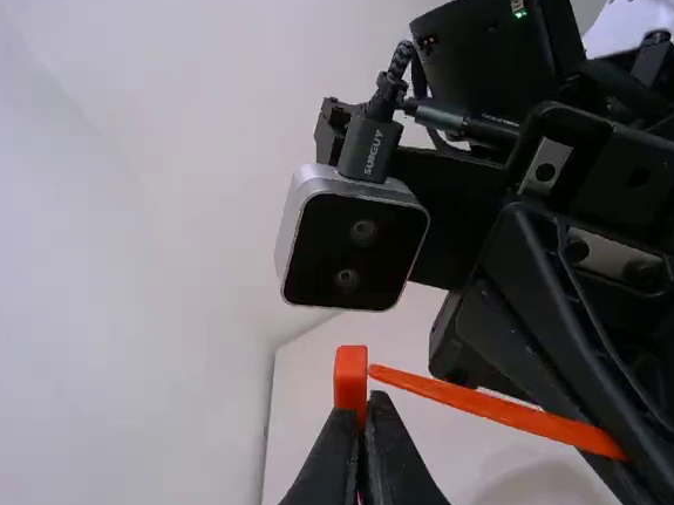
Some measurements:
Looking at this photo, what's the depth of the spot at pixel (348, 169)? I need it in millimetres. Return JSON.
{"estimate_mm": 137}

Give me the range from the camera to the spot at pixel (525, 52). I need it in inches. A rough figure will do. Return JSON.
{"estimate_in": 8}

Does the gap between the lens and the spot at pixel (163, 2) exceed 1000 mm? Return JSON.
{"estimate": false}

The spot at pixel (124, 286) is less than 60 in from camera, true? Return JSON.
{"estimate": true}

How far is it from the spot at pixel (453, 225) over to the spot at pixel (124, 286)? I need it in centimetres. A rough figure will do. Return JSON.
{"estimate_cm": 65}

